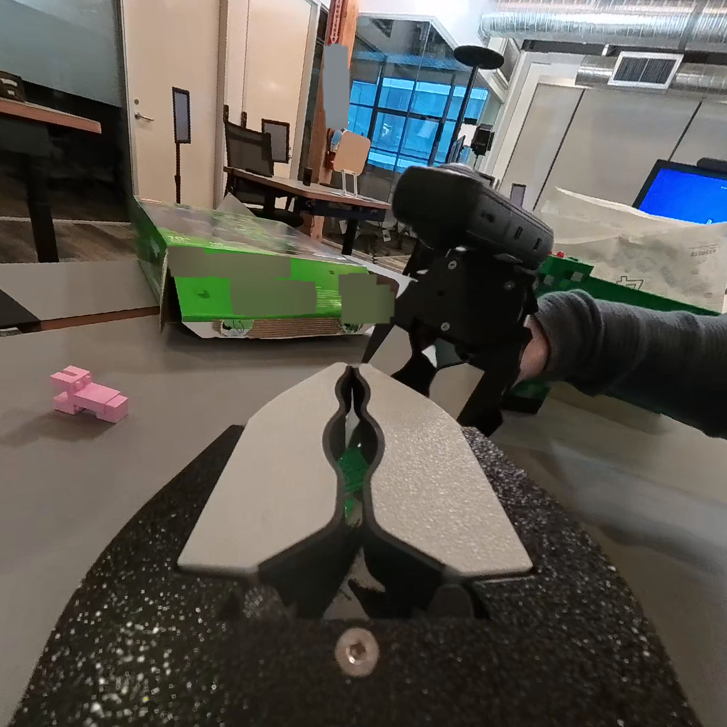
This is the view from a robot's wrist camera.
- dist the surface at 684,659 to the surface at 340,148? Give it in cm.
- I'd say 284.2 centimetres.
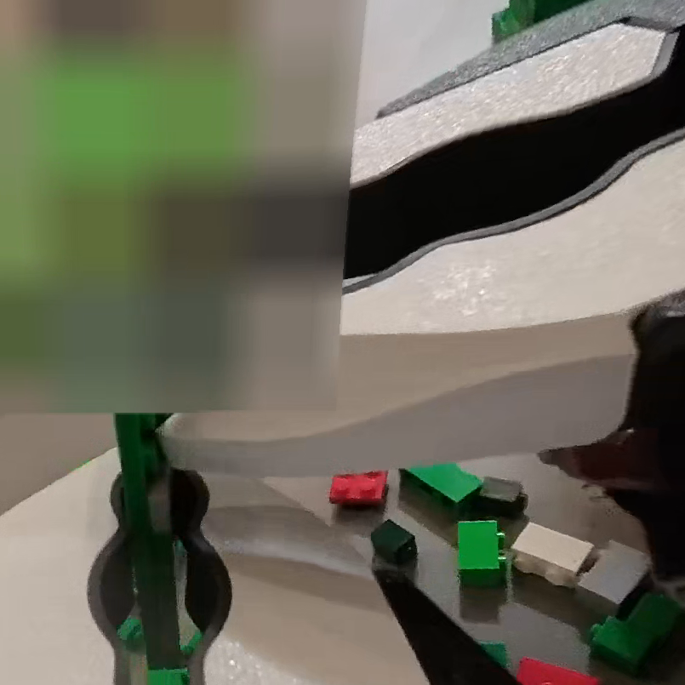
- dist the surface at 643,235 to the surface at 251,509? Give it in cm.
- I'd say 5.8 centimetres.
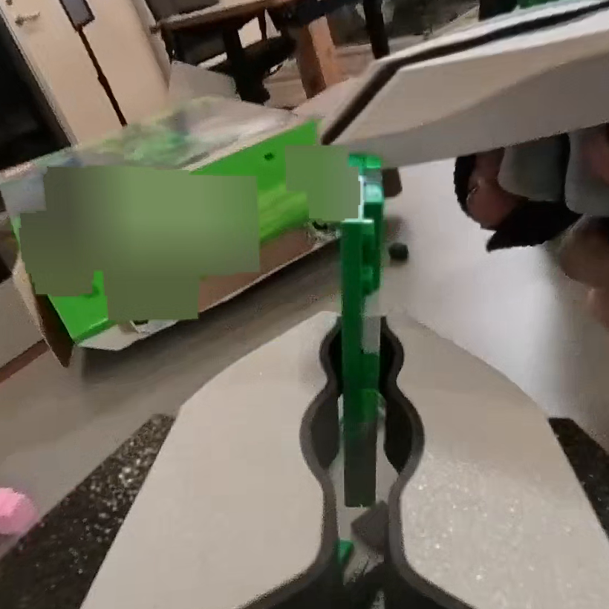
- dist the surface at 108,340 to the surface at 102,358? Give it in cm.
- I'd say 3.6 centimetres.
